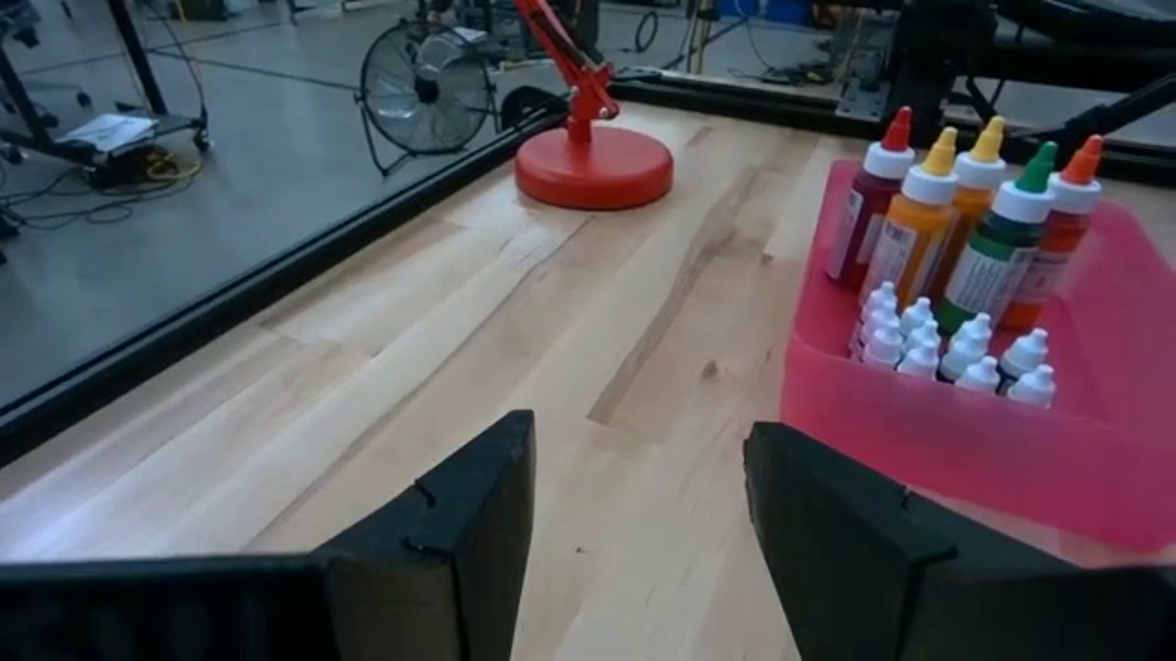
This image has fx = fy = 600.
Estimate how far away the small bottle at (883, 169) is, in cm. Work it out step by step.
True size ≈ 12.4 cm
Edges: (836, 280), (909, 110)
Size in the image = √((909 − 836)² + (280 − 110)²) = 185 px
Distance from the camera = focal length × true size ÷ size in the image = 600 × 12.4 ÷ 185 = 40.2 cm
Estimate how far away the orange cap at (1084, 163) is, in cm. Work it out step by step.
True size ≈ 3.0 cm
Edges: (1073, 182), (1101, 139)
Size in the image = √((1101 − 1073)² + (182 − 139)²) = 51 px
Distance from the camera = focal length × true size ÷ size in the image = 600 × 3.0 ÷ 51 = 35.3 cm
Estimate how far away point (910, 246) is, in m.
0.38
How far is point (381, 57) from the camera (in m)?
2.20
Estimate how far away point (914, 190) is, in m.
0.37
